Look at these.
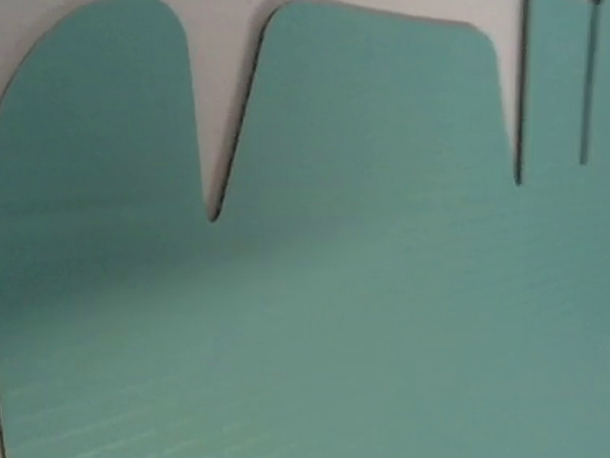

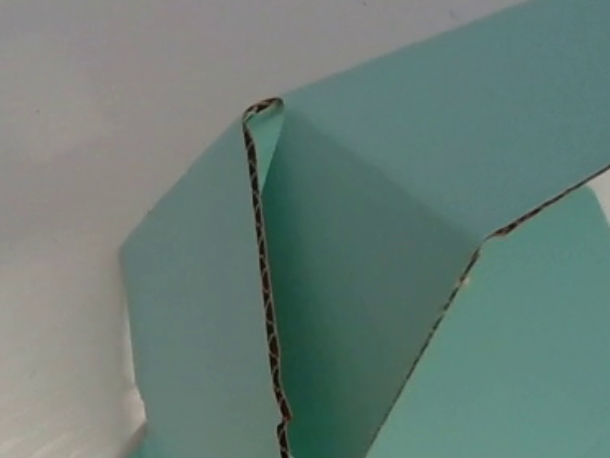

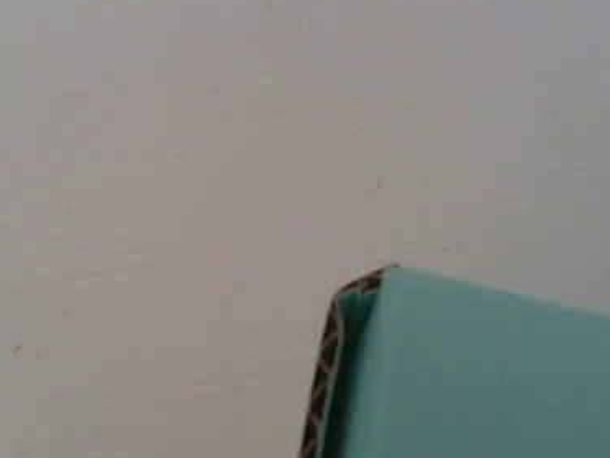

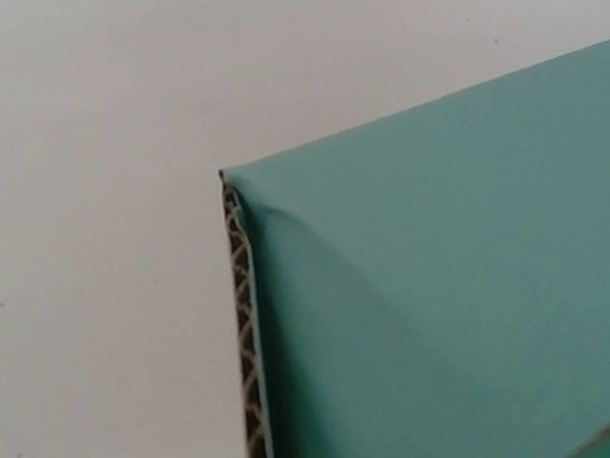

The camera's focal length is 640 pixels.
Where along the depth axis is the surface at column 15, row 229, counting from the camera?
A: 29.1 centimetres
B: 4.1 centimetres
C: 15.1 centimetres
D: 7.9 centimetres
A
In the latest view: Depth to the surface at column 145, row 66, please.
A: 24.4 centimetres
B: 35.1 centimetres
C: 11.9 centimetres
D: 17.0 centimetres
B
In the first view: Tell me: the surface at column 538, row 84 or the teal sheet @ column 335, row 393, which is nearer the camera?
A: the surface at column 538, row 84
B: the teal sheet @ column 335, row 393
B
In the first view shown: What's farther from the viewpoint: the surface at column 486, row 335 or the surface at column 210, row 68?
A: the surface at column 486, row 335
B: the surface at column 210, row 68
A
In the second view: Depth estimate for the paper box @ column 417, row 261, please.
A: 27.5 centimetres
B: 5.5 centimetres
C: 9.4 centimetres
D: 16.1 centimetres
C
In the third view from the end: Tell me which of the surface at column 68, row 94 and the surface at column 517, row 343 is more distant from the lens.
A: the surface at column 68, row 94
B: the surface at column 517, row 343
B
